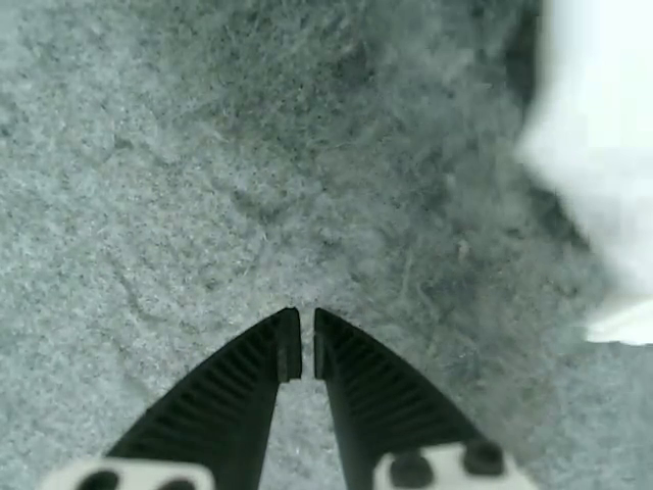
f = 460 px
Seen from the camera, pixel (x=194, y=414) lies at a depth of 9.0 cm.
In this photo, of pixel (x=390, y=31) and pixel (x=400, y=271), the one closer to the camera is pixel (x=390, y=31).
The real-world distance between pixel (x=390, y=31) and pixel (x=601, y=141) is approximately 8.0 cm.
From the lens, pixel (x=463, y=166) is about 15.8 cm away.
